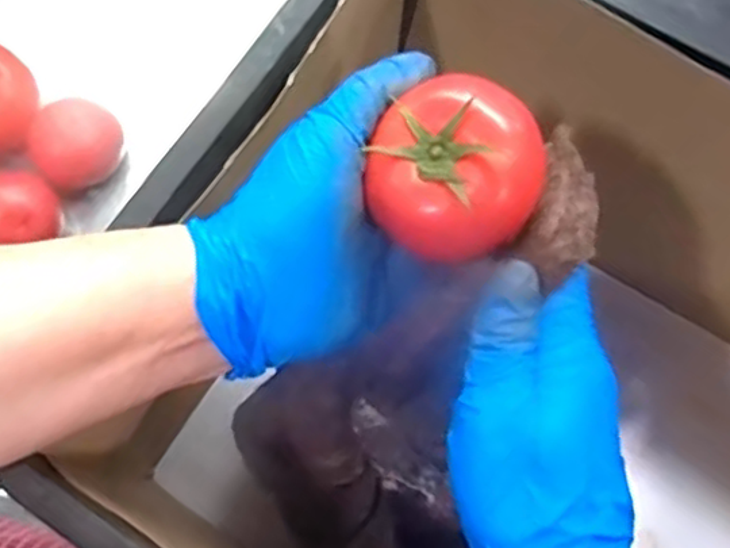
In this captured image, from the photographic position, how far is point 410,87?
1.029 ft

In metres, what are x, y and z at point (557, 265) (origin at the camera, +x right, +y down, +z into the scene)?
(0.068, -0.003, 0.306)

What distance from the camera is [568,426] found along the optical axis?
11.56 inches

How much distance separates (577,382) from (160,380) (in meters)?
0.153

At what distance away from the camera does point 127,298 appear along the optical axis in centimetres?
28.9

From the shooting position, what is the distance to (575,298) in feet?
1.033

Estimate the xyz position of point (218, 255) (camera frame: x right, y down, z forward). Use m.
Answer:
(-0.054, -0.007, 0.297)

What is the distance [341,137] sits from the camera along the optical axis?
0.301m

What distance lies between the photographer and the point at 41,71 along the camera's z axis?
70.3 centimetres

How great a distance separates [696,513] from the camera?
1.879 ft

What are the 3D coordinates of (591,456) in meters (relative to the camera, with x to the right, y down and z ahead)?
(0.077, 0.063, 0.295)

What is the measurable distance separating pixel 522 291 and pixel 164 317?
0.130 m

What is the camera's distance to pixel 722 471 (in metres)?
0.577

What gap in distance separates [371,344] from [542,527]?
10.76 inches

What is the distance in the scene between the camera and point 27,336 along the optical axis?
0.904 ft
